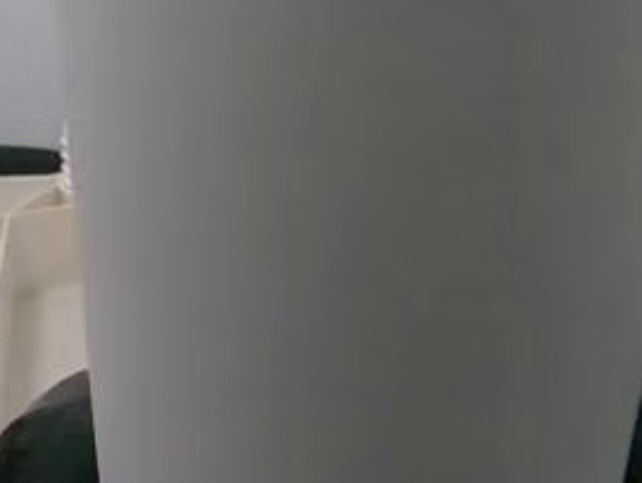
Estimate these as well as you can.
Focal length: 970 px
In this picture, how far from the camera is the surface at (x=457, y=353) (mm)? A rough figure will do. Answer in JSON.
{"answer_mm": 54}

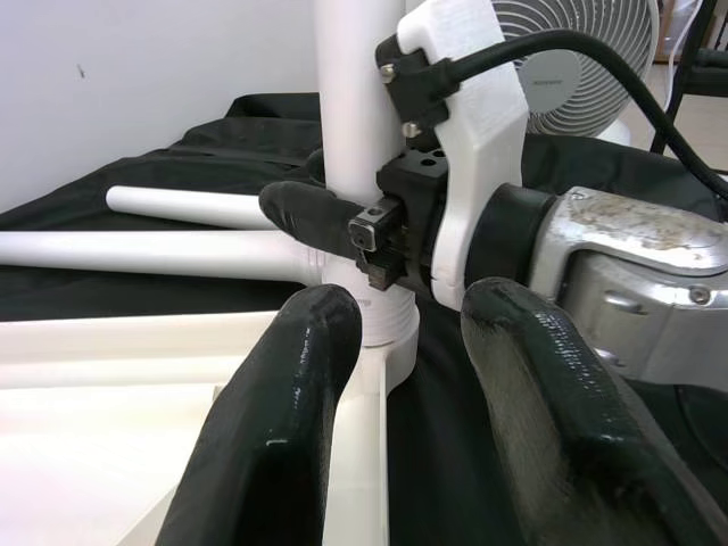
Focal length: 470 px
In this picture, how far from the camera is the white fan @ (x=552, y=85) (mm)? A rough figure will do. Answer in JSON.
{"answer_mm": 482}

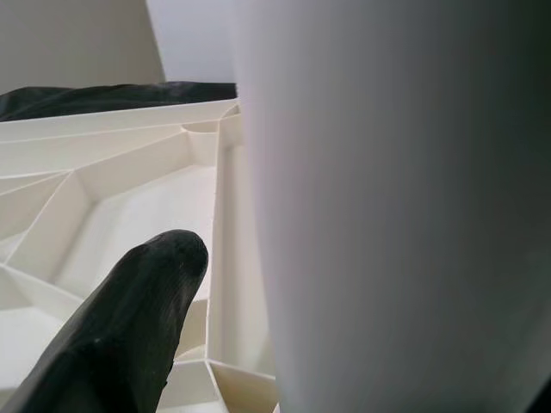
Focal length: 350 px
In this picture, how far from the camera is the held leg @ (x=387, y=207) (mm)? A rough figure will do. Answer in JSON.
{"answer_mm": 48}

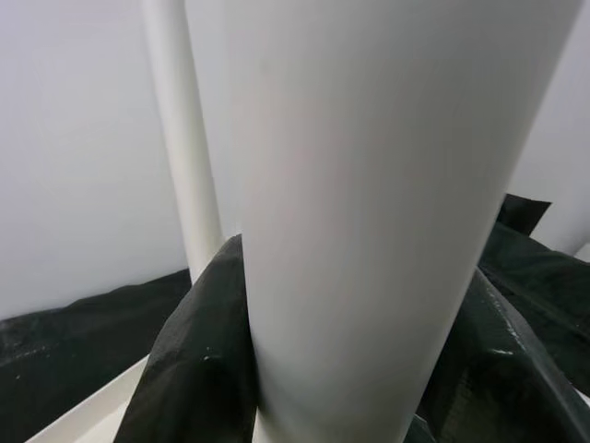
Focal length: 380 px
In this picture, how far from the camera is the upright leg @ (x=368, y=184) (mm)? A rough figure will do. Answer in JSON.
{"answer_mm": 51}

